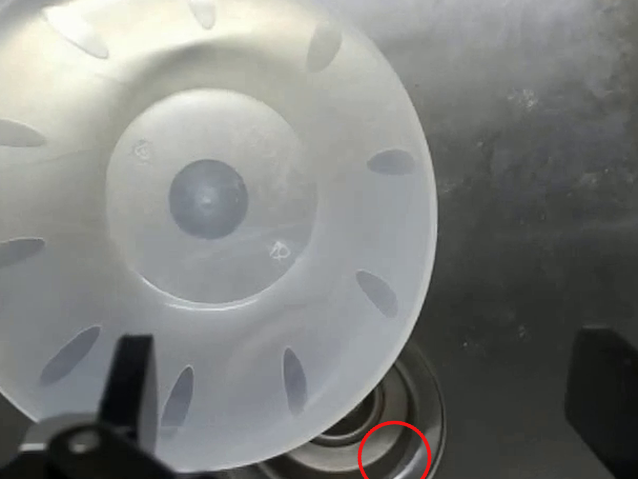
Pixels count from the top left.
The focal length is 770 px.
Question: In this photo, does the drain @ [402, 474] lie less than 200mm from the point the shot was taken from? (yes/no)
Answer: no

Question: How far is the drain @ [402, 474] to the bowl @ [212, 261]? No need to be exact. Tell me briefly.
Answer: Approximately 137mm.

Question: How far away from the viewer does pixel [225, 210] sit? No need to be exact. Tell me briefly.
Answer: Approximately 323mm.

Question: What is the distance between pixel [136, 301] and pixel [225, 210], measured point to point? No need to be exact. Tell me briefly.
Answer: Straight line: 56mm.

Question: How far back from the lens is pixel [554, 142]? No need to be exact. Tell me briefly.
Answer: Estimated at 341mm.

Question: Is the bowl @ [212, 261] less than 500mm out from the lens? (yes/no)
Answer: yes

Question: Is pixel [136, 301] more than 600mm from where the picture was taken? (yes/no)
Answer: no

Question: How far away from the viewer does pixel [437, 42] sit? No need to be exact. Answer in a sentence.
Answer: It's roughly 340mm from the lens.

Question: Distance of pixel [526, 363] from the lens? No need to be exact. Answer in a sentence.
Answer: It's about 353mm away.

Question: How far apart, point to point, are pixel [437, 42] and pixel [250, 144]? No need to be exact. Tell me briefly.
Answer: ~93mm

